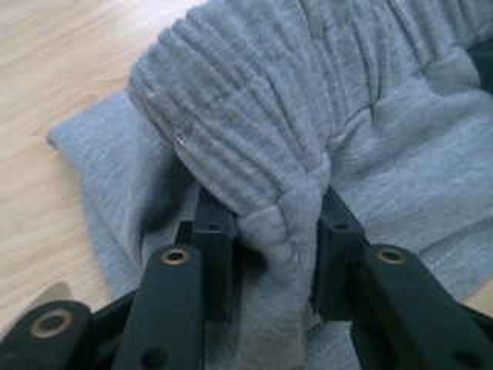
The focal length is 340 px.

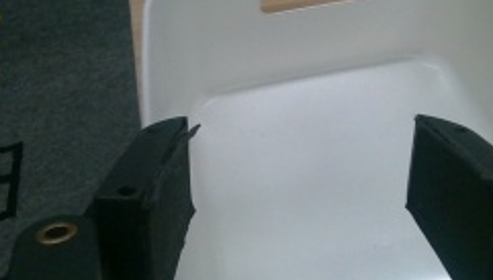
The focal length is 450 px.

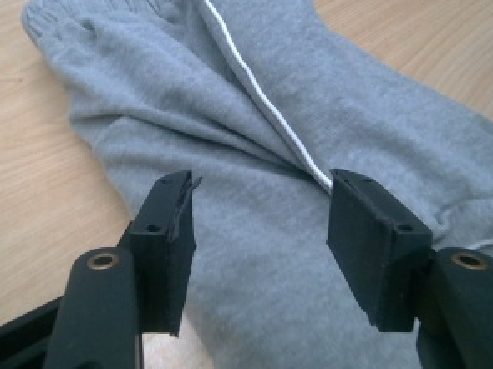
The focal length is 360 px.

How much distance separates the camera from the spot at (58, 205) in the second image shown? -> 954 millimeters
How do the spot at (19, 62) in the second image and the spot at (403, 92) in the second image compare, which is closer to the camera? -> The spot at (403, 92) in the second image
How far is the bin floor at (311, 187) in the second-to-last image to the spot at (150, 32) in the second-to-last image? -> 127 millimeters
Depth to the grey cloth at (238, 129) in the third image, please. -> 173 millimeters
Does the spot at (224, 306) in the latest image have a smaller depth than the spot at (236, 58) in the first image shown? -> No
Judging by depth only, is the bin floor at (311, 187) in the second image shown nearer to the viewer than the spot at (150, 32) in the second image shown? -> No
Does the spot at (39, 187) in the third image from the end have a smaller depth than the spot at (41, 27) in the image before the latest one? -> Yes
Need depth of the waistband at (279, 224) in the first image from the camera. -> 84 millimeters
